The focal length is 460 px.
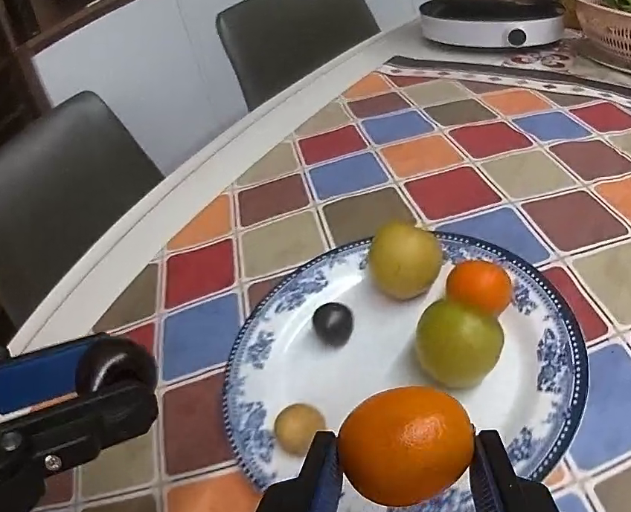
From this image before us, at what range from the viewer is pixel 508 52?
0.63 metres

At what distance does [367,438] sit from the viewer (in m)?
0.10

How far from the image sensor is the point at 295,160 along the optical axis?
0.49 m

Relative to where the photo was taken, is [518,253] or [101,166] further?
[101,166]

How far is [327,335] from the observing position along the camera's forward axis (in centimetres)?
27.8

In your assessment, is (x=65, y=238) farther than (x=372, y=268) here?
Yes

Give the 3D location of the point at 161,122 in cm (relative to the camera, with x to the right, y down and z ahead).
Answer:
(-38.3, -32.7, 104.6)

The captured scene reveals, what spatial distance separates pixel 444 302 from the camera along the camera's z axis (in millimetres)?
233

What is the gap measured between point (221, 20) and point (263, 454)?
30.83 inches

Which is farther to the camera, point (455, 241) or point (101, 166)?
point (101, 166)

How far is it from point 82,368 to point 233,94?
1167 mm

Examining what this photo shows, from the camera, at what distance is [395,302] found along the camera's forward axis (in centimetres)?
29.8

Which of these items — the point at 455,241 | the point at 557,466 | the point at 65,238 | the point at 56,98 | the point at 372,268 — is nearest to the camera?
the point at 557,466

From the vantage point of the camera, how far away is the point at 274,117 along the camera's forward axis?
0.60 meters

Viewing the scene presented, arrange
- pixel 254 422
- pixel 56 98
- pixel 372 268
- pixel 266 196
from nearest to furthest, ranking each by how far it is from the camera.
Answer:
pixel 254 422
pixel 372 268
pixel 266 196
pixel 56 98

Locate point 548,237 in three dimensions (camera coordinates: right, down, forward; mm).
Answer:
(172, -18, 311)

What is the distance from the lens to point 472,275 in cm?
25.5

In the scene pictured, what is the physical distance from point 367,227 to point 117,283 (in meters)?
0.24

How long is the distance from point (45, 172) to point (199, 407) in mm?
678

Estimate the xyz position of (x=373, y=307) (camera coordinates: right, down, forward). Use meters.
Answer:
(0.039, 0.034, 0.301)

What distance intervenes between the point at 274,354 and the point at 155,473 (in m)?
0.11

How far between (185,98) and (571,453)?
111.6 centimetres

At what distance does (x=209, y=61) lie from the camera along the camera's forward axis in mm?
1099
